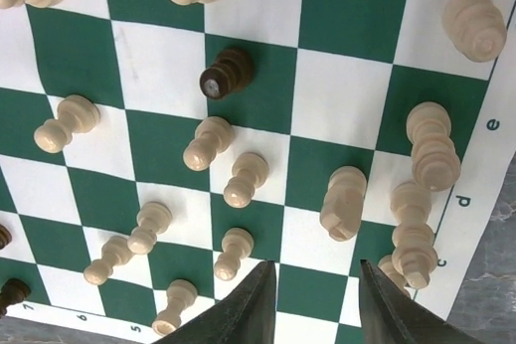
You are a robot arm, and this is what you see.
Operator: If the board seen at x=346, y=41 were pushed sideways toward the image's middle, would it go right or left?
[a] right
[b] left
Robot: b
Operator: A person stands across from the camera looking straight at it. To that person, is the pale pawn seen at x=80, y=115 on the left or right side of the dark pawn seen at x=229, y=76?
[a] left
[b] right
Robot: b
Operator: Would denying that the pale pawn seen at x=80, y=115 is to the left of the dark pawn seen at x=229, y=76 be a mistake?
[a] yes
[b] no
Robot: a
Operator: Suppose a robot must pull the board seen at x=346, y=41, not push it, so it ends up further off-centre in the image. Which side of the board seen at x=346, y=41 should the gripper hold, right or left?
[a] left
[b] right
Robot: b
